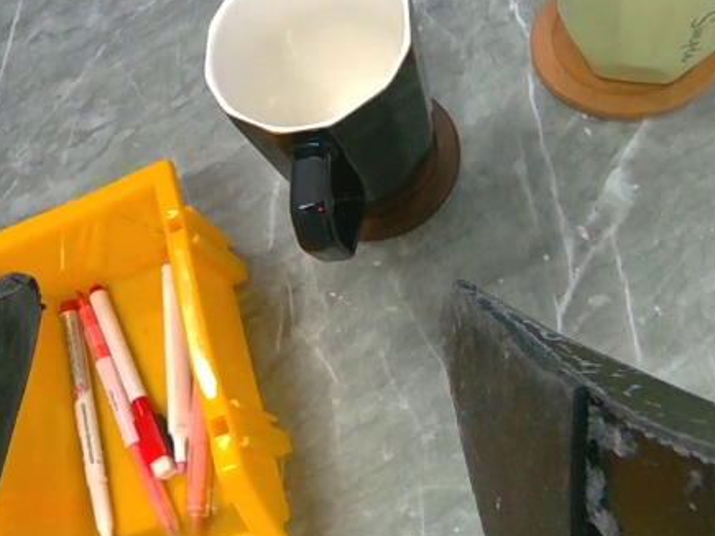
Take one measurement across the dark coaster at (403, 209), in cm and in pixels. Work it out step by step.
Actual span ≈ 6.8 cm
Opposite edges: (387, 237), (454, 126)
Span in pixels = sqrt((454 - 387)^2 + (237 - 126)^2) = 130 px
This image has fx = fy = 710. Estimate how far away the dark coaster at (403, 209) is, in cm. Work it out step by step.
Distance from the camera = focal length * actual span / span in pixels = 710 * 6.8 / 130 = 37.1 cm
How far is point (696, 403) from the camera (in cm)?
8.3
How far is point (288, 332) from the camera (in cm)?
35.4
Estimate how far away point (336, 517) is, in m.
0.313
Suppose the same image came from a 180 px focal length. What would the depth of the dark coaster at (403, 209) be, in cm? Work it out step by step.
Distance from the camera = focal length * actual span / span in pixels = 180 * 6.8 / 130 = 9.4 cm
